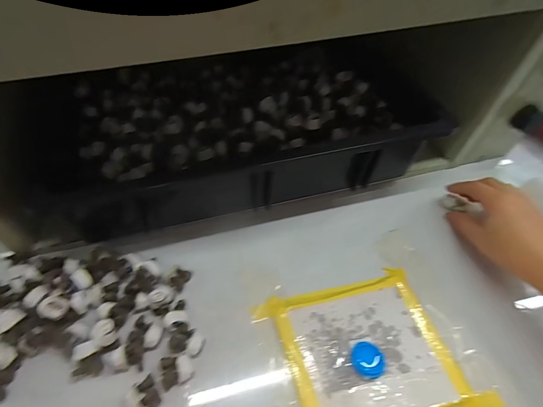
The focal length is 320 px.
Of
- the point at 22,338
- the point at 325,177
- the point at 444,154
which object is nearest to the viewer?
the point at 22,338

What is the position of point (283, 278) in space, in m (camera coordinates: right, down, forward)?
(0.012, 0.081, 0.348)

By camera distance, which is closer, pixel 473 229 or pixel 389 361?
pixel 389 361

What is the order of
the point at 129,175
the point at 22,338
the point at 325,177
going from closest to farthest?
the point at 22,338 < the point at 129,175 < the point at 325,177

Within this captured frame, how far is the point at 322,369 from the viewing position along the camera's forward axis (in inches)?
11.68

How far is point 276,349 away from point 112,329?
15.4 cm

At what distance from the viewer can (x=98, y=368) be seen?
0.898 ft

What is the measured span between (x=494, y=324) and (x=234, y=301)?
26.0cm

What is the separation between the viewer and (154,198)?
35.5 cm

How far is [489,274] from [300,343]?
9.16 inches

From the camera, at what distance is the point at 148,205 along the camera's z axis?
35.2 centimetres

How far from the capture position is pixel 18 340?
0.266 metres

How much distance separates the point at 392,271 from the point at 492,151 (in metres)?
0.256

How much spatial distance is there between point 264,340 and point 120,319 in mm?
142

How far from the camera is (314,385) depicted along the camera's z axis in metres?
0.287

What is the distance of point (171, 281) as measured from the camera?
32.5 centimetres

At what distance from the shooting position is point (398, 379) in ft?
0.978

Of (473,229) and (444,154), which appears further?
(444,154)

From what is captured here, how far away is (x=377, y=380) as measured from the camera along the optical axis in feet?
0.969

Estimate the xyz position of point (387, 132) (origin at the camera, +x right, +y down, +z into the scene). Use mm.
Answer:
(138, -86, 404)

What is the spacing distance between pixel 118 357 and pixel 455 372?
30.1 cm

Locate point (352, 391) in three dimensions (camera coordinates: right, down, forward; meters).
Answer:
(0.069, 0.165, 0.288)

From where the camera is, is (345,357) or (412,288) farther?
(412,288)
